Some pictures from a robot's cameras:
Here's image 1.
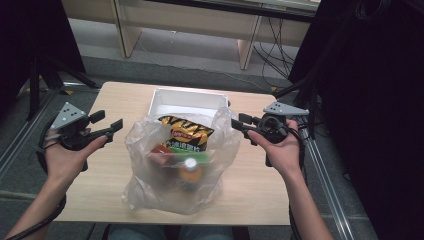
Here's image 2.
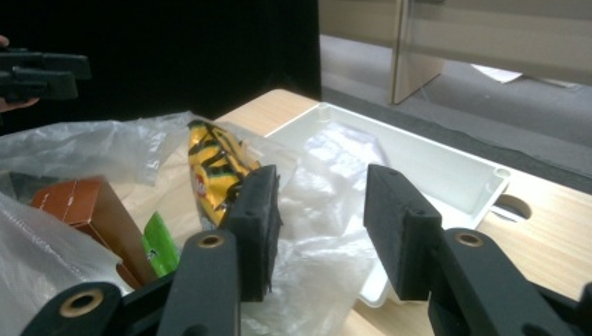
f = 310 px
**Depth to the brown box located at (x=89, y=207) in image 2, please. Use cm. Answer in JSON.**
{"estimate_cm": 21.4}

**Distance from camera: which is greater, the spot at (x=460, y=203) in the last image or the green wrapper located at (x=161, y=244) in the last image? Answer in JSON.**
{"estimate": "spot at (x=460, y=203) in the last image"}

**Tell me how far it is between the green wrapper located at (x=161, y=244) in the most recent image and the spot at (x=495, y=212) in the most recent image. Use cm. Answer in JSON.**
{"estimate_cm": 41.1}

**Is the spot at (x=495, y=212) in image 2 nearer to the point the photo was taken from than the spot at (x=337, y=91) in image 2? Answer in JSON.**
{"estimate": true}

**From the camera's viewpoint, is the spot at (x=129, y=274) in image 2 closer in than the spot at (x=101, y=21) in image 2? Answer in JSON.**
{"estimate": true}

